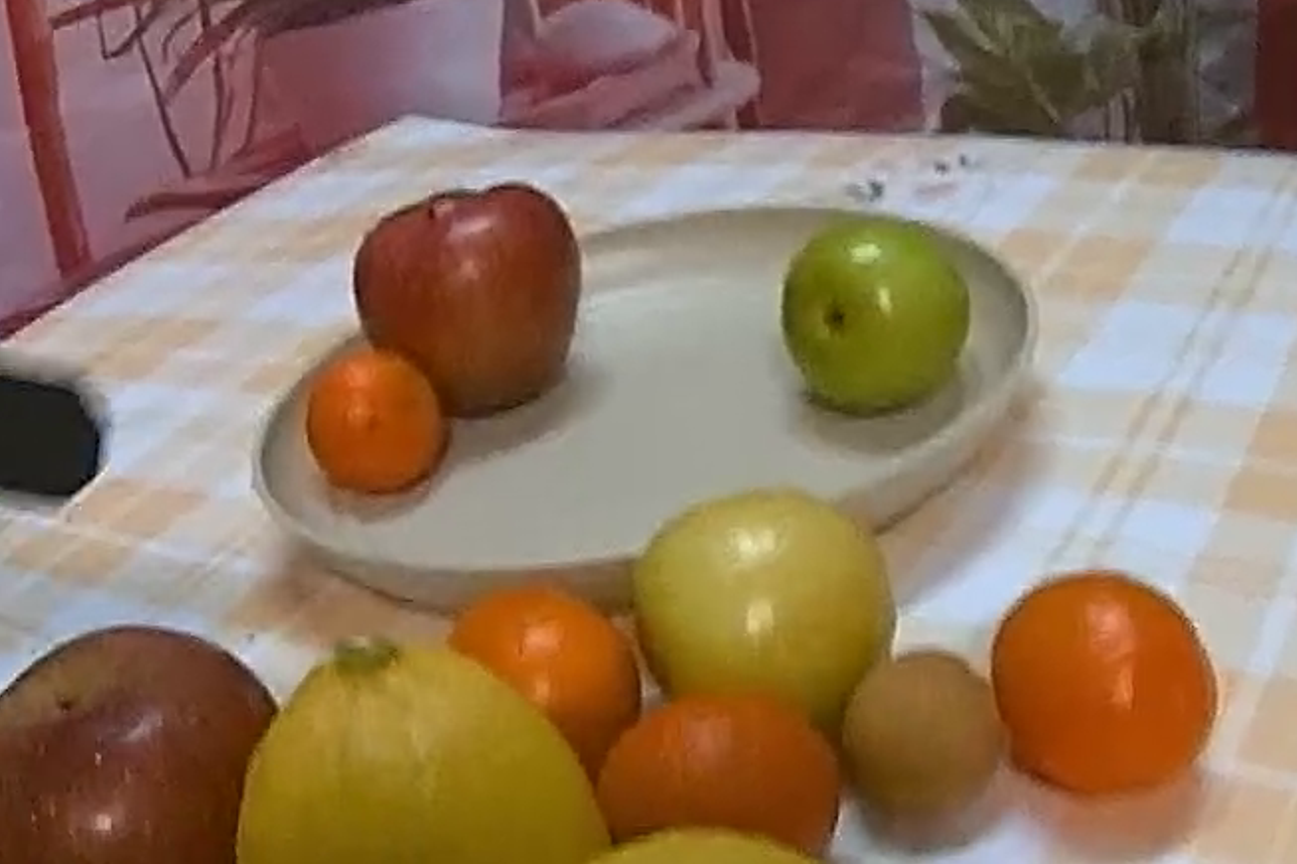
The estimated width of the green apple at pixel (878, 308) is 45 mm.
From the camera's viewpoint, the farther of the kiwi and the small orange is the small orange.
In terms of distance to the camera, between the yellow apple at pixel (763, 600) and the red apple at pixel (473, 287) the larger belongs to the red apple.
The distance from the camera to the beige plate is 355 mm.
